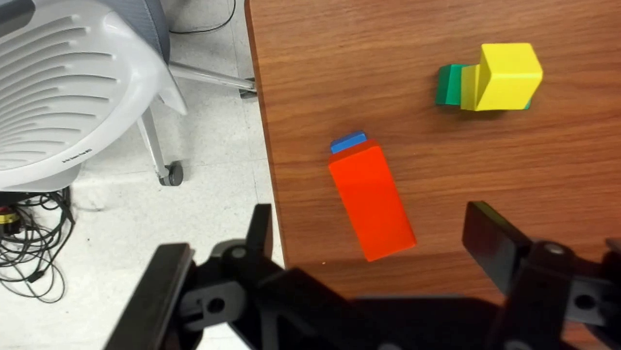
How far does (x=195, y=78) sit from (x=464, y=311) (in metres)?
0.898

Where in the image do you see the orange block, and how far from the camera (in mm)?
(371, 199), 184 mm

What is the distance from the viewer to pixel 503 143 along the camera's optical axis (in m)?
0.286

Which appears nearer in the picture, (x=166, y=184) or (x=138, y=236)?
(x=166, y=184)

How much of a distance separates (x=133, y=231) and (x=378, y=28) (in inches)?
44.55

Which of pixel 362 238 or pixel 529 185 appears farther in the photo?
pixel 529 185

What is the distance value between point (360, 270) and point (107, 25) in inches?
16.17

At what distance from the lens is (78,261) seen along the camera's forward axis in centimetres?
121.1

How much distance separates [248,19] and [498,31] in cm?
19.3

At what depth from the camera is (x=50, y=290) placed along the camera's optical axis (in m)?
1.249

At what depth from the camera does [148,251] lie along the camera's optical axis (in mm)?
1178

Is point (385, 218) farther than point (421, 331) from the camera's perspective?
Yes

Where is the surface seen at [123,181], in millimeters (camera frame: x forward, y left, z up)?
(1125, 593, -15)

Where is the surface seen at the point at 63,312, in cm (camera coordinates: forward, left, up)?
(126.5, 87.8, -48.3)

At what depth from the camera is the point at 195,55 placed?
1.017 metres

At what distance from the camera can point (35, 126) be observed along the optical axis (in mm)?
502

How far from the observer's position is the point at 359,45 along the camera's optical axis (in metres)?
0.279

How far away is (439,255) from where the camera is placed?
1.039 feet
